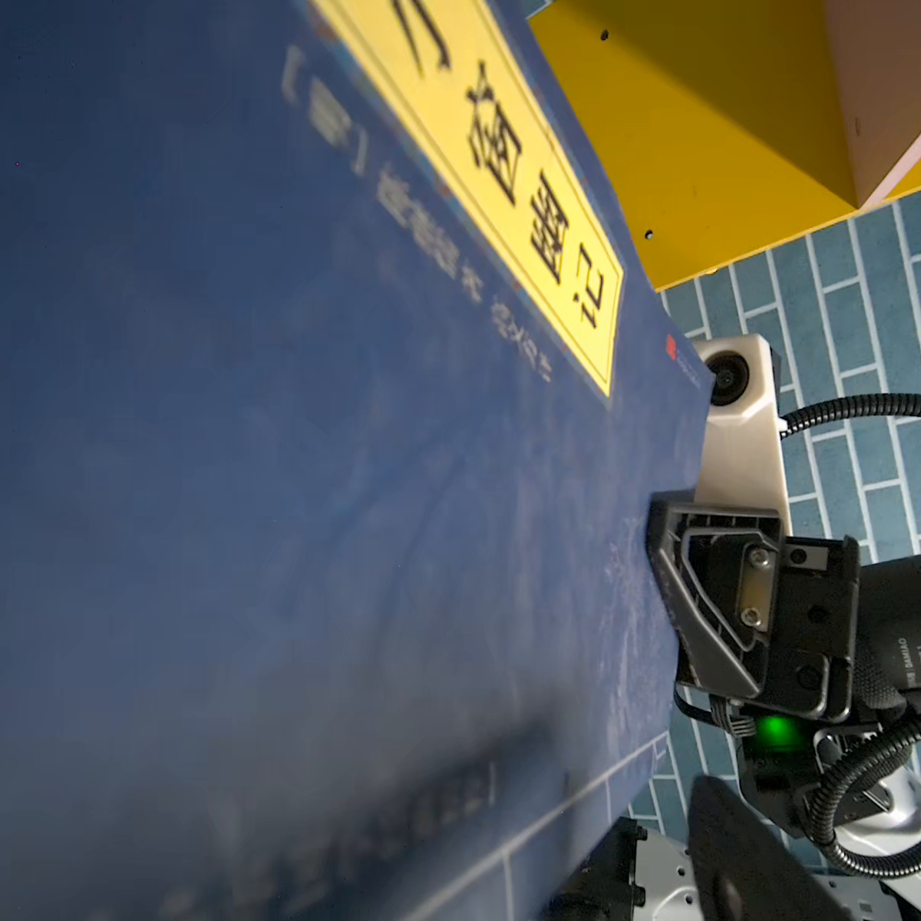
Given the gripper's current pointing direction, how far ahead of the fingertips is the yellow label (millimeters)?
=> The along-axis distance from the fingertips to the yellow label works out to 25 mm.
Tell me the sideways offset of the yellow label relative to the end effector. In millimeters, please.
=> Measured sideways from the fingers, the position of the yellow label is 9 mm to the left.
